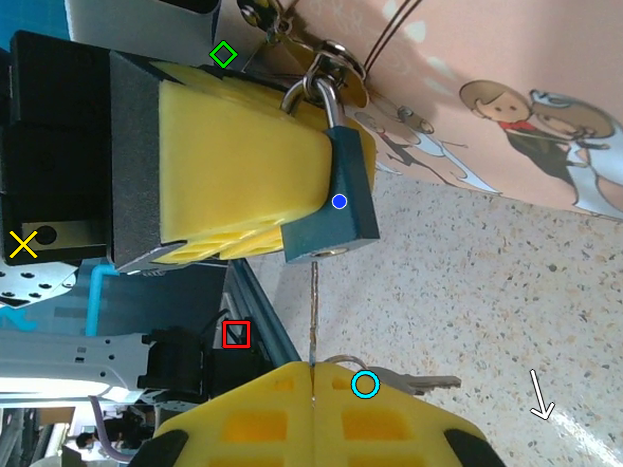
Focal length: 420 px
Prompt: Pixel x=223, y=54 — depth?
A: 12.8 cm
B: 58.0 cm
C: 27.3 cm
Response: A

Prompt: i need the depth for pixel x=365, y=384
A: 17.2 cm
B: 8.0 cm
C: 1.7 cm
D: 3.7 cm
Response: B

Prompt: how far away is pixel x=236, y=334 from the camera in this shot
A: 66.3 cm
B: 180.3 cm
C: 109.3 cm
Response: A

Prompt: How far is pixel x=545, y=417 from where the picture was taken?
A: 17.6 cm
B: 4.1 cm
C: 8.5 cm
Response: A

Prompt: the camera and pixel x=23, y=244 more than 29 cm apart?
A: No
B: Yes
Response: A

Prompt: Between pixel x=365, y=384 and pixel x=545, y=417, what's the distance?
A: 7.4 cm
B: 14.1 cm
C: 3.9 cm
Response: B

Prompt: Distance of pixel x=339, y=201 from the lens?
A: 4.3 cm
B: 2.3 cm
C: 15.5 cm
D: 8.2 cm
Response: D

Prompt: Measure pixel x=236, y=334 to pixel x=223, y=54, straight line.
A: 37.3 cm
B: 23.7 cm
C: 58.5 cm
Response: C

